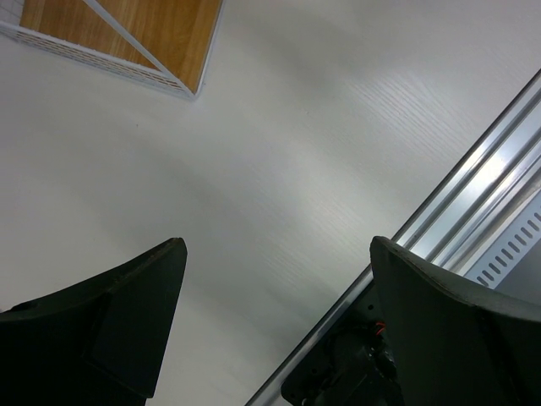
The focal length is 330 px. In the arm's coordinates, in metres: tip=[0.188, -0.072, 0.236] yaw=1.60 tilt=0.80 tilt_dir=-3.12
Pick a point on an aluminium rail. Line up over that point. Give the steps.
Aluminium rail: at (473, 194)
Spot straight below the gripper: (280, 206)
Offset right in the picture ≈ 0.221 m
Offset up in the picture ≈ 0.011 m
Picture right, in the arm's axes = (cos(yaw), sin(yaw)) = (cos(1.60), sin(1.60)) = (-0.029, 1.000)
Picture up, in the arm's axes = (-sin(yaw), cos(yaw)) = (-1.000, -0.029)
Move = offset right * picture right + offset up * picture up = 0.221 * (-0.029, 1.000) + 0.011 * (-1.000, -0.029) = (-0.017, 0.221) m
Target = tip + move = (0.188, -0.072) + (-0.017, 0.221) = (0.171, 0.149) m
Length of the move = sqrt((-0.017)^2 + 0.221^2) = 0.222 m
Lined up already (within 0.02 m)? 0.222 >= 0.02, so no
